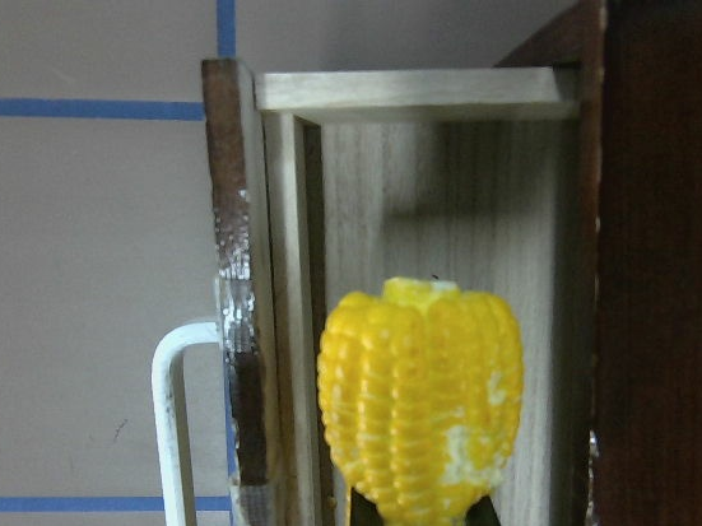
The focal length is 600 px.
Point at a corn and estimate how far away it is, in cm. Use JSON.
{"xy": [421, 372], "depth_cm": 13.1}
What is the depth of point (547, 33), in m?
0.168
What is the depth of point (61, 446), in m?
0.382
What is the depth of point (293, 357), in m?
0.192
